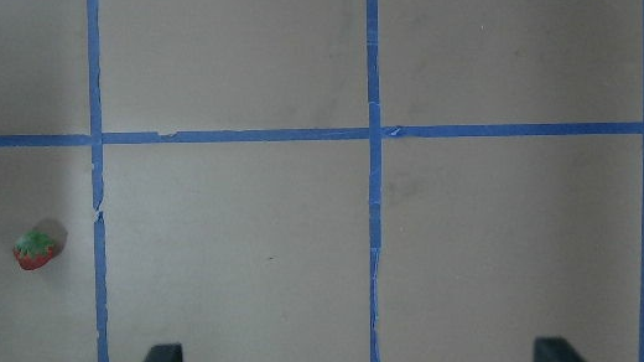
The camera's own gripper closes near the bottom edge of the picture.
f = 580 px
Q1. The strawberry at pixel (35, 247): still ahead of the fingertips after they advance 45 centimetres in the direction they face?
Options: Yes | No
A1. No

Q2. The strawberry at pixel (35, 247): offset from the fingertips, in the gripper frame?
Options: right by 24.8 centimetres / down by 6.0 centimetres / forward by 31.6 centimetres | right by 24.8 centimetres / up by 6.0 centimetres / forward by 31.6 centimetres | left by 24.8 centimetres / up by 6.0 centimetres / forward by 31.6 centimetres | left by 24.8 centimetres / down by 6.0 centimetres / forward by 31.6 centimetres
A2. left by 24.8 centimetres / down by 6.0 centimetres / forward by 31.6 centimetres

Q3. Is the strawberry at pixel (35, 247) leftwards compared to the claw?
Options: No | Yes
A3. Yes

